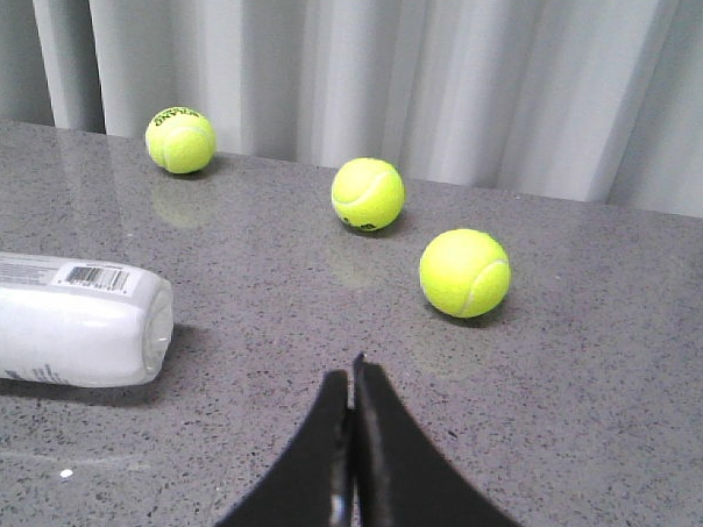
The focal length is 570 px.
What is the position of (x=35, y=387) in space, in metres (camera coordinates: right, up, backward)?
(-0.187, -0.074, -0.342)

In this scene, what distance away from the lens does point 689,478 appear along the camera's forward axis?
0.34 metres

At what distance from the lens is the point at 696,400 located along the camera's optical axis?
1.280 ft

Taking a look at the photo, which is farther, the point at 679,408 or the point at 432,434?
the point at 679,408

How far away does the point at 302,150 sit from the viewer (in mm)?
676

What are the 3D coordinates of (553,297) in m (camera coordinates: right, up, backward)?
(0.166, -0.028, -0.476)

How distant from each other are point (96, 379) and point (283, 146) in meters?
0.41

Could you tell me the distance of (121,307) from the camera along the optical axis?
0.31 metres

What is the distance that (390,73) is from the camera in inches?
24.07

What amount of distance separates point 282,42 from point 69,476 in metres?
0.47

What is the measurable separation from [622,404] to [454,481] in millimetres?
352

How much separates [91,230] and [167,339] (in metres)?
0.19

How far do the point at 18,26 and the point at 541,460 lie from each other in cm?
67.2

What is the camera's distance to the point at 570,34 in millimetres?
578

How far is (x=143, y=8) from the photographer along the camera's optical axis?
59.8 centimetres

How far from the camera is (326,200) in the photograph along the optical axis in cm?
58.3

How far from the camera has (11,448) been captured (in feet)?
1.00

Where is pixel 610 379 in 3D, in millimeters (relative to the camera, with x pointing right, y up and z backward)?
(177, -79, -399)

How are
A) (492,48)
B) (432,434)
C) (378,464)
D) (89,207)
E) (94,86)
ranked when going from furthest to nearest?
(94,86), (492,48), (89,207), (432,434), (378,464)

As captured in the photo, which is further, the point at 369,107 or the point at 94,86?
the point at 94,86

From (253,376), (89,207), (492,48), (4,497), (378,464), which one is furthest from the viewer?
(492,48)

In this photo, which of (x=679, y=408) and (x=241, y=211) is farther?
(x=241, y=211)

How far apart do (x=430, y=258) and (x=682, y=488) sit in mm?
204
